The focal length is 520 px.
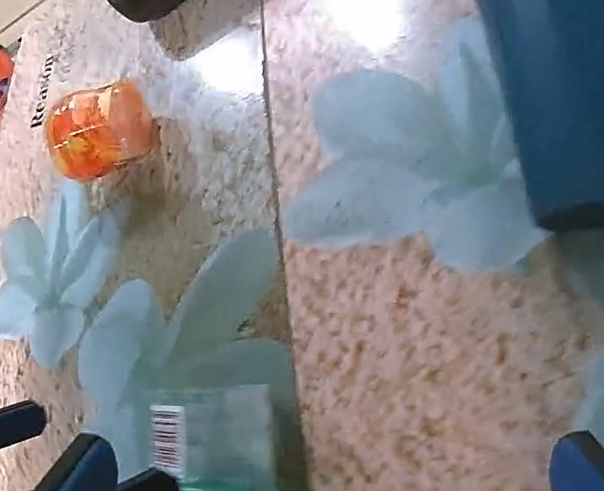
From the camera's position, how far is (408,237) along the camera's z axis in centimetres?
25.9

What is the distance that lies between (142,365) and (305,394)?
0.117 m

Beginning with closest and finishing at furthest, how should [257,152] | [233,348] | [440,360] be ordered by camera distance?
[440,360] < [233,348] < [257,152]

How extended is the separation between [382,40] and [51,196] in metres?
0.293

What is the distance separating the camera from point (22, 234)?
0.412 meters

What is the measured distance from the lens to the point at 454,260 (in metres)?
0.246

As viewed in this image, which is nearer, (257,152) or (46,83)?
(257,152)

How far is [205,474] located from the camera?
0.218 m

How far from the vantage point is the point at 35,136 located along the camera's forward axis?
442 mm

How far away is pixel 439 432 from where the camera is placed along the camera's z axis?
0.228 m

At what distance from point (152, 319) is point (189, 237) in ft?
0.189

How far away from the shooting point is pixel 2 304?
15.96 inches

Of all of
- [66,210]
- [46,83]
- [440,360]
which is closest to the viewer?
[440,360]

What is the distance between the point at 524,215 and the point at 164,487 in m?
0.200

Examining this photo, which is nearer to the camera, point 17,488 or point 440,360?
point 440,360

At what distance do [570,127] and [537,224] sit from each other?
48mm

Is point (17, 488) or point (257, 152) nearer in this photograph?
point (257, 152)

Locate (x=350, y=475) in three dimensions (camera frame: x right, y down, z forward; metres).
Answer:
(0.024, 0.115, 0.241)

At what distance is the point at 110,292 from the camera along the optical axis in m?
0.343

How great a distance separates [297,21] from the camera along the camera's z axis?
331 mm

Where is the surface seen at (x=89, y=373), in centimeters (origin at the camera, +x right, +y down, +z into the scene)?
(-15.1, 8.7, 33.5)

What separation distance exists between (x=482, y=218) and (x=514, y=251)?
23mm

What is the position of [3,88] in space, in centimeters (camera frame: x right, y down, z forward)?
(-57.0, -30.9, 83.7)
